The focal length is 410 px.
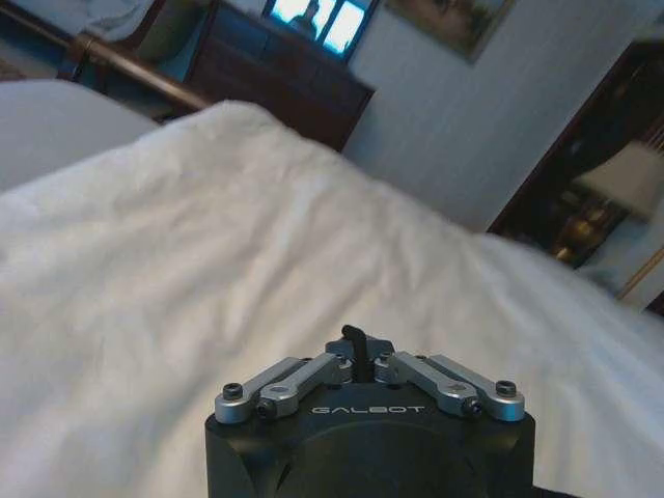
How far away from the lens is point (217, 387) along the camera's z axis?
35.0 cm

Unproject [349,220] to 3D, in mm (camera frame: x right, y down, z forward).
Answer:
(32, -72, 864)

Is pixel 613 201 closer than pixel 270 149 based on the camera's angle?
No

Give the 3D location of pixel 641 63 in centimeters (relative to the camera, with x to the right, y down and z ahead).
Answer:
(226.9, -140.9, 299.5)

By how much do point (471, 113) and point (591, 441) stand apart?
3.093 m

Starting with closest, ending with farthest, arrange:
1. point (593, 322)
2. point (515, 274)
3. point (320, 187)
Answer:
point (320, 187)
point (593, 322)
point (515, 274)

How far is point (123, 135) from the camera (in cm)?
111.8

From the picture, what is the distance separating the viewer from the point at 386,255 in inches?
31.53

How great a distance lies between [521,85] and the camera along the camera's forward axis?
3.189m

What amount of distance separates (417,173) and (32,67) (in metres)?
2.736

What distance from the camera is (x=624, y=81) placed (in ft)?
10.017

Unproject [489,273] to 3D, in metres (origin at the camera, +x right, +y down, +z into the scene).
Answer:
(0.433, 0.052, 1.139)

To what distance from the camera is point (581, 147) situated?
3.218 meters

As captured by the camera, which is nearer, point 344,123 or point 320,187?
point 320,187

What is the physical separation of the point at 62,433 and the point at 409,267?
683mm

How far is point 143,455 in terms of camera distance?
0.881 feet

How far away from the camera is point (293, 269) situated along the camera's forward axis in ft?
1.888

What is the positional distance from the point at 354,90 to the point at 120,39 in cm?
142.7

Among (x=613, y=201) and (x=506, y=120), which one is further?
(x=506, y=120)

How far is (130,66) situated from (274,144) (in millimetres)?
602

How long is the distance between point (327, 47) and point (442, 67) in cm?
89.3

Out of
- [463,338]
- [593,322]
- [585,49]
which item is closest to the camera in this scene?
[463,338]

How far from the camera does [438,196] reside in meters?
3.562
